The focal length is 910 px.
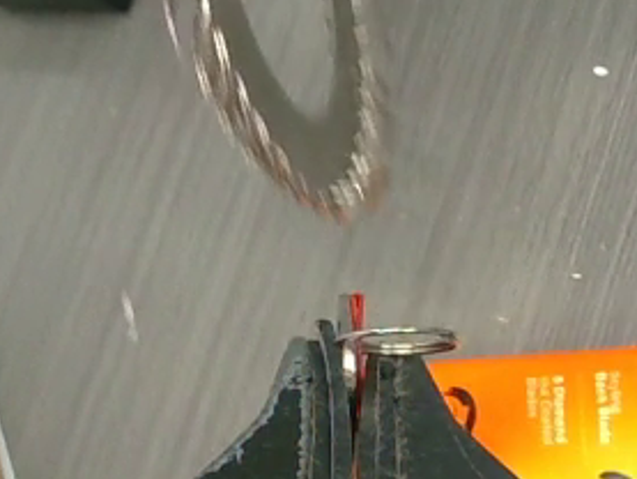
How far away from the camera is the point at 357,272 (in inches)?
14.65

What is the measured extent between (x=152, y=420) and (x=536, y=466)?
0.615 ft

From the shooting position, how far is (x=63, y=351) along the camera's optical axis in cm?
44.9

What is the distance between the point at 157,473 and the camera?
39.9cm

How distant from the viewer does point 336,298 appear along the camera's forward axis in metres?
0.37

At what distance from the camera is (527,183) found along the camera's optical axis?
343 mm

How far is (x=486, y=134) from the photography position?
35.7cm

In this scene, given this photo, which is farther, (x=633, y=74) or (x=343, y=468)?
(x=633, y=74)

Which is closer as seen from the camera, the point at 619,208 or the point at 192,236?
the point at 619,208

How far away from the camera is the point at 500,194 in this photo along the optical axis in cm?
34.7

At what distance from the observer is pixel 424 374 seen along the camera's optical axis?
0.12m

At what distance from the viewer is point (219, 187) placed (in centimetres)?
42.4

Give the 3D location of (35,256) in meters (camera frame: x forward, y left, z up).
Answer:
(0.478, 0.146, -0.009)

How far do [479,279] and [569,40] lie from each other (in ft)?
0.33

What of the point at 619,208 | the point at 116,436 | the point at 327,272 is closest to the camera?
the point at 619,208

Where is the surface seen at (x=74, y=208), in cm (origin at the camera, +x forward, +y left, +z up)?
(47.2, 12.4, 1.6)

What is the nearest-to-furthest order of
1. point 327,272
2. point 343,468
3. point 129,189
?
point 343,468
point 327,272
point 129,189

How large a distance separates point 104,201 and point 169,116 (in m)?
0.05

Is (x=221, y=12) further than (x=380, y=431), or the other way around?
(x=221, y=12)

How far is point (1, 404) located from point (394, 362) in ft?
1.25

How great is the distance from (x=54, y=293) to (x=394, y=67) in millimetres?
208

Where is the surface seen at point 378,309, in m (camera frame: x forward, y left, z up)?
(0.363, -0.024, -0.028)
